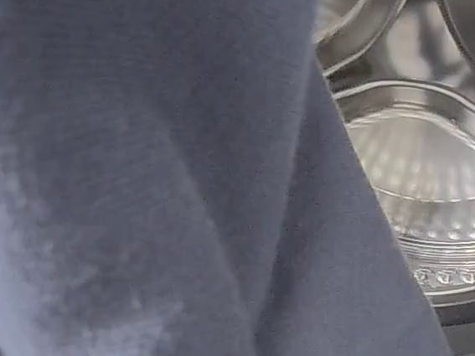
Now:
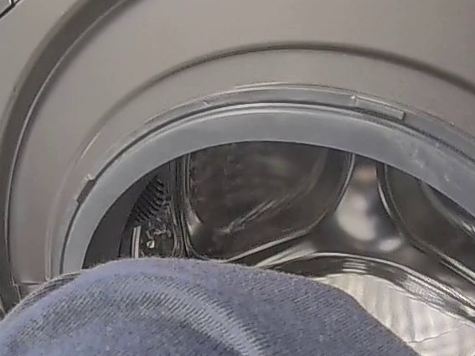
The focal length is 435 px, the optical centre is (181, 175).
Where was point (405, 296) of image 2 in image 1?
[460, 139]
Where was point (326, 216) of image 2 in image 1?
[378, 45]
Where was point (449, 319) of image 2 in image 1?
out of view
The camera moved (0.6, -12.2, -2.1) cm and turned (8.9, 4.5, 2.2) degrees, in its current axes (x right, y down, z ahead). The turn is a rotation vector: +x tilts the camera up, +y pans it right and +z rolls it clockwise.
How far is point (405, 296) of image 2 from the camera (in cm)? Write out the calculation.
Match in image 1: (460, 139)
Lens distortion: too large to triangulate
Depth ≈ 45.5 cm
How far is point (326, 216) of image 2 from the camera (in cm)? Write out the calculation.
Match in image 1: (378, 45)
Lens distortion: too large to triangulate
Depth ≈ 47.9 cm
